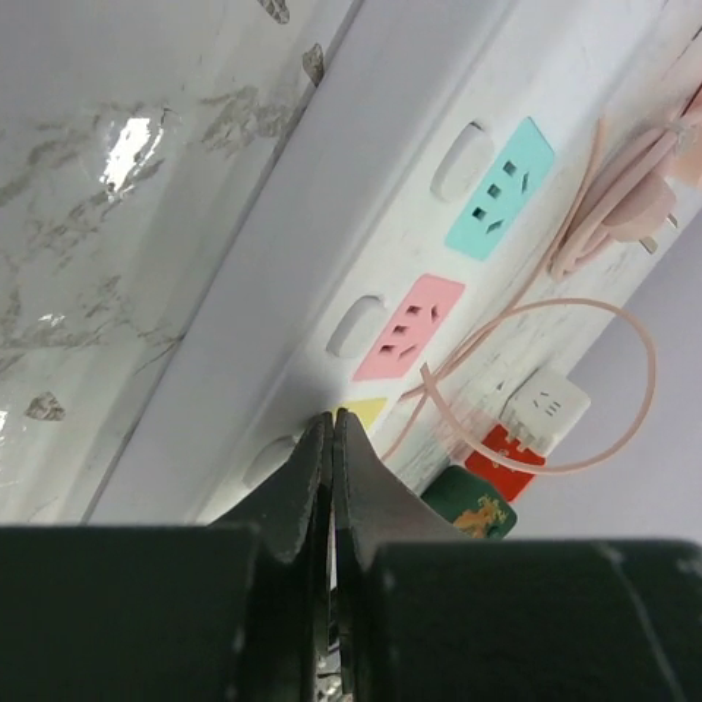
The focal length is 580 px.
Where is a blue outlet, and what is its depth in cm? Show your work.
Location: (514, 179)
Opposite edges: (464, 254), (542, 137)
Apparent size = √((542 - 464)² + (254 - 137)²) = 141 px
True size ≈ 3.3 cm
Depth = focal length × true size / apparent size = 580 × 3.3 / 141 = 13.6 cm
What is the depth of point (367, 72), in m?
0.110
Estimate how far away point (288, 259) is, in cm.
11.9
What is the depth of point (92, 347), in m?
0.119
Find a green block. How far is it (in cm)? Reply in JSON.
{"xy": [465, 497], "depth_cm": 48.9}
